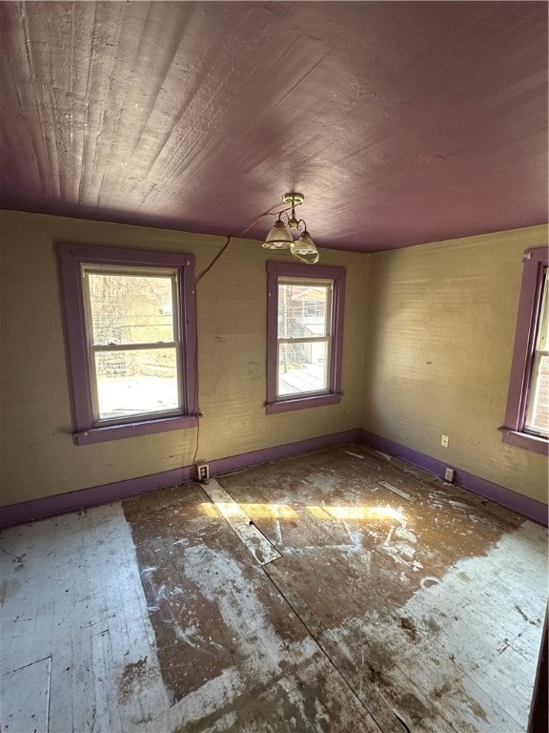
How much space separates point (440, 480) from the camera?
3236 mm

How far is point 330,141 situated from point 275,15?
0.60 metres

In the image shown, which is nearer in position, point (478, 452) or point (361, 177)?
point (361, 177)

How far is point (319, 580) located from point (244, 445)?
1.61 m

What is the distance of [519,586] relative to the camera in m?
2.02

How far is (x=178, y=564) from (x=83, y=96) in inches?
94.1

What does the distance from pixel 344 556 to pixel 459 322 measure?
2222mm

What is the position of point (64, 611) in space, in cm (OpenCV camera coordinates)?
(-114, 132, 183)

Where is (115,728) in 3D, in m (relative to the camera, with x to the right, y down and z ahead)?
(-0.62, 1.42, 1.32)

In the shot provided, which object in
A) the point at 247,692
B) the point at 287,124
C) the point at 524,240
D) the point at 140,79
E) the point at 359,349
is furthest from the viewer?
the point at 359,349

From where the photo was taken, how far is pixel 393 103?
106 cm

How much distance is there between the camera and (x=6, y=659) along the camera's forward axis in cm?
159

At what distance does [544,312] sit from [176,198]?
9.11 feet

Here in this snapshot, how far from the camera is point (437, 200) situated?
201cm

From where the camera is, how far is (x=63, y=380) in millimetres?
2607

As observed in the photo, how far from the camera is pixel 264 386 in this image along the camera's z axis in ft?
11.5

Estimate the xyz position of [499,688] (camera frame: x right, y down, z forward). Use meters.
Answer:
(0.98, 1.40, 1.47)

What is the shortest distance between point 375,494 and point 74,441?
2555 mm

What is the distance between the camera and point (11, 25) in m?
0.77

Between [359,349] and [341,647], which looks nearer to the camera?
[341,647]

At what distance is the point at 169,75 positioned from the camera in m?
0.95

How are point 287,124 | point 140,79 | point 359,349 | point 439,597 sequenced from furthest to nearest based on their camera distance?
1. point 359,349
2. point 439,597
3. point 287,124
4. point 140,79

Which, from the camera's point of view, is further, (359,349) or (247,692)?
(359,349)
